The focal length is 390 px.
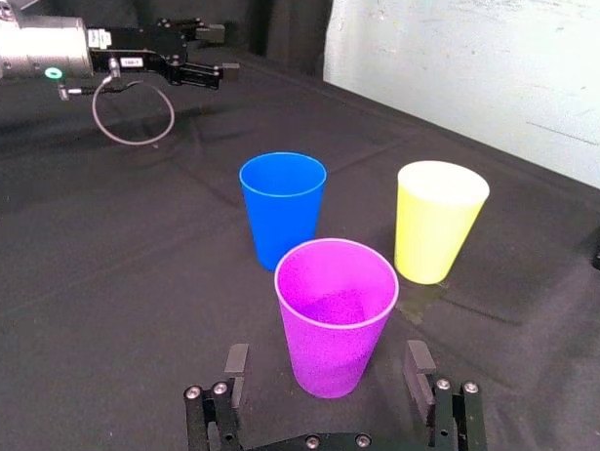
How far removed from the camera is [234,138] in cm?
51.6

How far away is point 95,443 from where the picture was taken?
20.8 cm

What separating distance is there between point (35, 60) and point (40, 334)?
10.33 inches

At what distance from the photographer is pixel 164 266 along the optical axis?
320 mm

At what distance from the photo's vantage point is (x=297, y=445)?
4.63 inches

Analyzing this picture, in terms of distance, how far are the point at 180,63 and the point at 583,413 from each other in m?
0.444

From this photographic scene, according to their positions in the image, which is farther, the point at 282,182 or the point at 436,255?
the point at 282,182

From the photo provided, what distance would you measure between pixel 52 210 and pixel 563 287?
1.540 feet

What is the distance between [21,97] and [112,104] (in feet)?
0.511

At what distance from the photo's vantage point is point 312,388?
22.8cm

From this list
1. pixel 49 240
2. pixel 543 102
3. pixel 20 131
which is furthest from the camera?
pixel 543 102

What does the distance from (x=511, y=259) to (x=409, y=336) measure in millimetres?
138

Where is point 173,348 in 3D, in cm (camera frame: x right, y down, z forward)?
(-8.5, 8.3, 25.7)

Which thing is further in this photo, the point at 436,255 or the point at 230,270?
the point at 230,270

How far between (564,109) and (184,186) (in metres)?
0.643

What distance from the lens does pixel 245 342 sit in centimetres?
26.2

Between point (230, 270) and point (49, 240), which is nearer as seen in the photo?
point (230, 270)

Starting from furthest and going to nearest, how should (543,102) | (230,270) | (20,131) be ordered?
(543,102)
(20,131)
(230,270)

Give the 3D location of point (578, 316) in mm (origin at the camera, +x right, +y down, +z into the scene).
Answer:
(211, 69, 286)

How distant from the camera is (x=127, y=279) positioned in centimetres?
30.6

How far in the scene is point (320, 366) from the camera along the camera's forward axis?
0.661 feet

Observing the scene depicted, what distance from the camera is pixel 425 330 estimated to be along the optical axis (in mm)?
273

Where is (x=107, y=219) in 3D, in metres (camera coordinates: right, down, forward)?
(-0.184, -0.006, 0.368)
